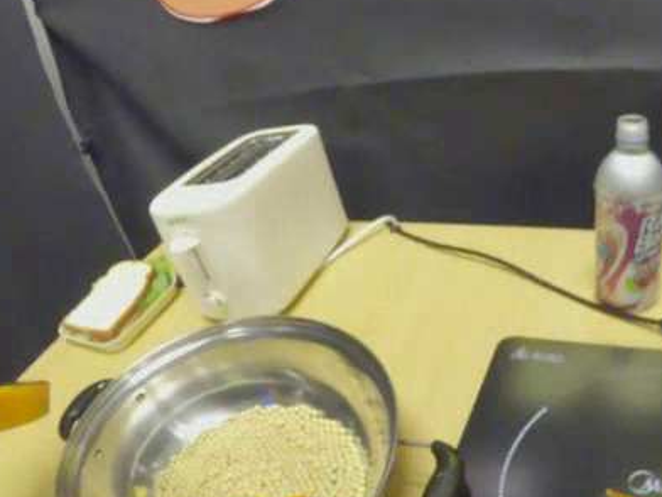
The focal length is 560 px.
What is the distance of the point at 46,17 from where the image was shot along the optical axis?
887 millimetres

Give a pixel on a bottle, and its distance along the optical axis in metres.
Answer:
(630, 227), 0.402 metres

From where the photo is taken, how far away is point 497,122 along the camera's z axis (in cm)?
66.8

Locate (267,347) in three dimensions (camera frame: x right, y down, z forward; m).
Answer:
(-0.053, 0.089, 0.436)

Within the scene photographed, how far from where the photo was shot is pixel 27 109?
87.5cm

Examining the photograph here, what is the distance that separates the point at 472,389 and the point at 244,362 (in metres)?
0.191

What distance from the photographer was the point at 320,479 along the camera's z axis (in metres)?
0.343

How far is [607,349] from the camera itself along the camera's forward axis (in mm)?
360

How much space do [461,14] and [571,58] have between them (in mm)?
148

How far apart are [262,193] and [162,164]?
49.5 cm

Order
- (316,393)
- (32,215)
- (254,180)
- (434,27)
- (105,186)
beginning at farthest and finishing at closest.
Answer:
(105,186) > (32,215) > (434,27) > (254,180) > (316,393)

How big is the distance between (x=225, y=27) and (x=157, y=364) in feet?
1.908

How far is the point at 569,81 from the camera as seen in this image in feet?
1.942

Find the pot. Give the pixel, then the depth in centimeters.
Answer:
(174,404), 42.8 centimeters

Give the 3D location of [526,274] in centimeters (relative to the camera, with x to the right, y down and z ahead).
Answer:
(20.5, 3.0, 55.1)

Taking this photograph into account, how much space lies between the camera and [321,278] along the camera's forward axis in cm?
66.1

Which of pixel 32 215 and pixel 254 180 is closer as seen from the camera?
pixel 254 180

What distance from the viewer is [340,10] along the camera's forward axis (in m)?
0.676

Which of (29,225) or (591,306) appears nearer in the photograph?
(591,306)
